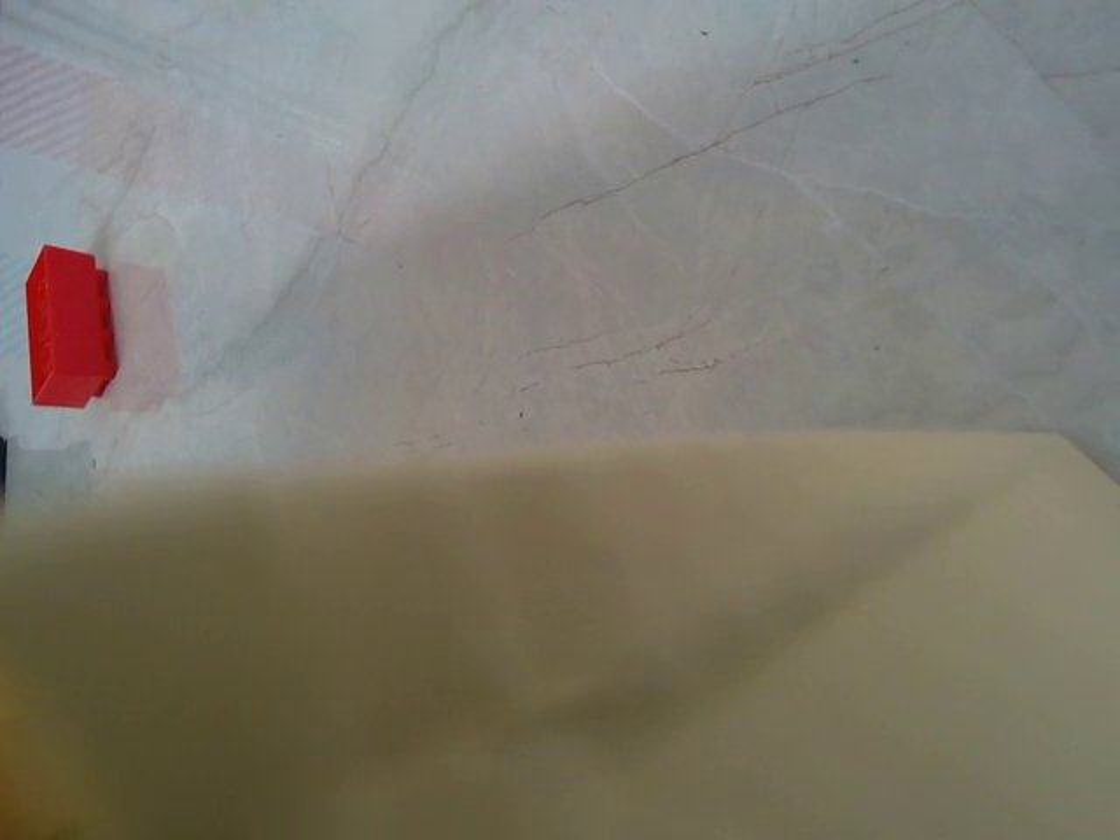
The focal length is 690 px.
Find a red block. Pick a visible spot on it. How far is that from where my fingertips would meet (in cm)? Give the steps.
Where the fingertips would meet: pixel (562, 681), depth ≈ 9.3 cm
Red block: pixel (72, 345), depth ≈ 28.4 cm
Ahead = object depth - fingertip depth = 28.4 - 9.3 = 19.1 cm
Right of the fingertips ≈ -20.1 cm
Down from the fingertips ≈ -6.7 cm
Distance = √(ahead² + right² + down²) = √(19.1² + (-20.1)² + (-6.7)²) = 28.5 cm
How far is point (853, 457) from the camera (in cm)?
9.6
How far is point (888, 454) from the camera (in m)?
0.093
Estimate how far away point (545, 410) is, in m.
0.134
